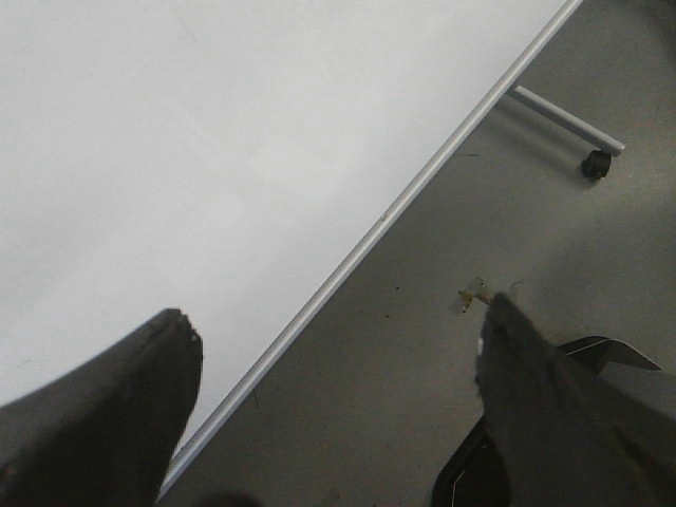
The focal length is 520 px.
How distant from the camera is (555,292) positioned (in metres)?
1.123

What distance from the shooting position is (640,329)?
108.2 centimetres

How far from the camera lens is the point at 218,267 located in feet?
1.291

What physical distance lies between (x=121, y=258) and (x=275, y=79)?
16.3 centimetres

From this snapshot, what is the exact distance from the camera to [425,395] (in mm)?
1066

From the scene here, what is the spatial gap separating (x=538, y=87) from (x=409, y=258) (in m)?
0.557

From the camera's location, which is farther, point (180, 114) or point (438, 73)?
point (438, 73)

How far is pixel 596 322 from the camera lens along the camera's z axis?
1.093 meters

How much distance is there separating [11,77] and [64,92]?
27mm

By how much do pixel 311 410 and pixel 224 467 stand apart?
205mm

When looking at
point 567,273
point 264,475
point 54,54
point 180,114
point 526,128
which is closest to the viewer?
point 54,54

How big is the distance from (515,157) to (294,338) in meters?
0.948

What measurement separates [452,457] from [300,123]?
0.834 meters

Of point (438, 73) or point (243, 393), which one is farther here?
point (438, 73)

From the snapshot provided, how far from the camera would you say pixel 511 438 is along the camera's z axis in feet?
0.325

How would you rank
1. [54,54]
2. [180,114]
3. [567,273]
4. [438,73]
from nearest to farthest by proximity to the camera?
1. [54,54]
2. [180,114]
3. [438,73]
4. [567,273]

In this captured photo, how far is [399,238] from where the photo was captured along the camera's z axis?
1.197 meters

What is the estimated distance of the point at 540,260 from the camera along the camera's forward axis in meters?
1.151

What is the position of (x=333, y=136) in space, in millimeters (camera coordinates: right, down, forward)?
(-5, -76, 423)

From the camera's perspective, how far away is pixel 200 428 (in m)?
0.429

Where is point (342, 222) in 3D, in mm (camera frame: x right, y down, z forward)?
(3, -7, 460)

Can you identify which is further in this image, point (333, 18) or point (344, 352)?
point (344, 352)

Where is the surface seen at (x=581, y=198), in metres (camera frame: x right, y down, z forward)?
(0.557, -0.074, 1.198)
